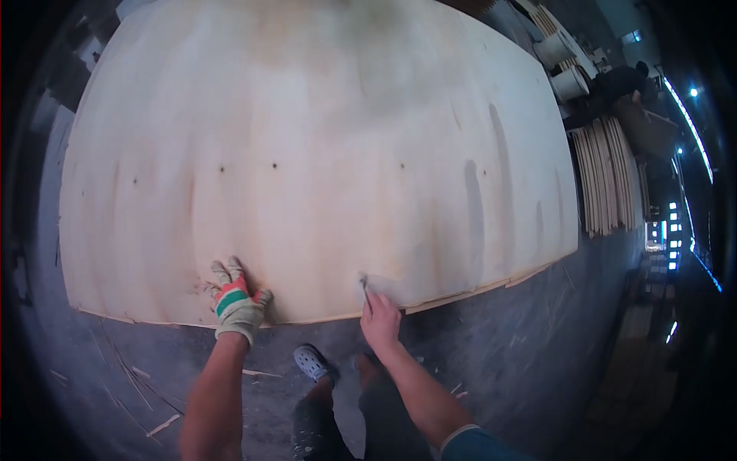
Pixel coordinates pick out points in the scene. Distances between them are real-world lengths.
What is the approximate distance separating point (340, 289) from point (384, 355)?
0.196 m

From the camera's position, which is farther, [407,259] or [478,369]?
[478,369]

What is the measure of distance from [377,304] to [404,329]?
2.740ft

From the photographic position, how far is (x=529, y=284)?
1671 millimetres

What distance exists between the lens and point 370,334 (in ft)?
1.507

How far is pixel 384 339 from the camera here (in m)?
0.443

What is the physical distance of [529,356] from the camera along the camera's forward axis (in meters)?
1.816

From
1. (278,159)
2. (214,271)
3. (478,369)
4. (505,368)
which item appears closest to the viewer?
(214,271)

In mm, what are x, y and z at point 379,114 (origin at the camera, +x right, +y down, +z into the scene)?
(27, -297, 597)

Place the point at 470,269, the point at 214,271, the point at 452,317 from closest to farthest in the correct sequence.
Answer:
the point at 214,271
the point at 470,269
the point at 452,317

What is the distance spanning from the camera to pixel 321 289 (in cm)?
54.3

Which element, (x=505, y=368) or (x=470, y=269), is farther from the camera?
(x=505, y=368)

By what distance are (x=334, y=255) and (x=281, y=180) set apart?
215 millimetres

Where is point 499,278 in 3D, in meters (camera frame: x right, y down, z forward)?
(0.463, 0.198, 0.738)

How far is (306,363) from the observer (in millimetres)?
967

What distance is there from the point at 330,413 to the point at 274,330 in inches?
19.97

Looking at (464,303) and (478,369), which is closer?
(464,303)

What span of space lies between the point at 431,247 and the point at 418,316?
0.754 m

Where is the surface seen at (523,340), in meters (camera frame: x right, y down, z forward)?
(1.485, 1.123, 1.704)

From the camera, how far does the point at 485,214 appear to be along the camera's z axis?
707 mm

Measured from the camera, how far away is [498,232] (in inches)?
28.70

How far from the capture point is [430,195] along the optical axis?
63.3 centimetres

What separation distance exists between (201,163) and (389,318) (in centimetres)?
55.4
